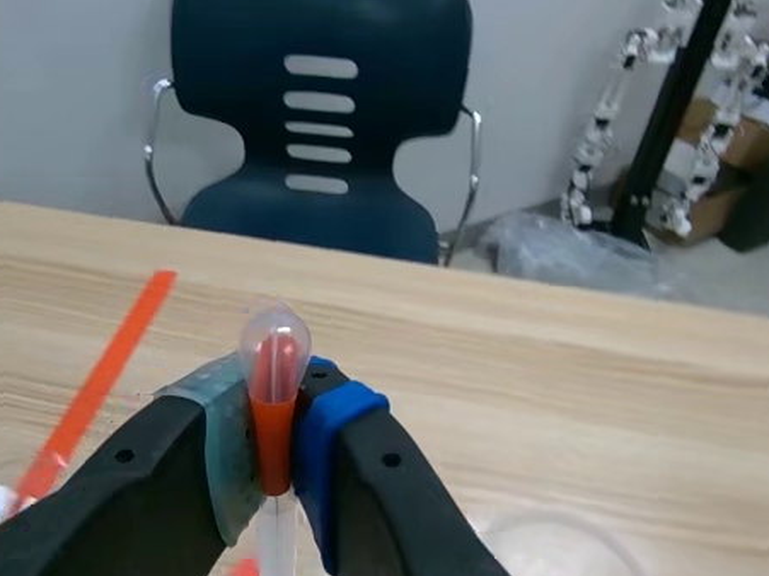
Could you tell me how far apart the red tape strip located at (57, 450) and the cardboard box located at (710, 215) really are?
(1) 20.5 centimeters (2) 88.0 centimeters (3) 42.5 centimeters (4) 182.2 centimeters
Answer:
(4) 182.2 centimeters
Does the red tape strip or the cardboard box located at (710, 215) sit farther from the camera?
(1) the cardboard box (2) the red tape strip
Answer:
(1) the cardboard box
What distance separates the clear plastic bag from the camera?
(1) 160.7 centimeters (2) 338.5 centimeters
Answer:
(1) 160.7 centimeters
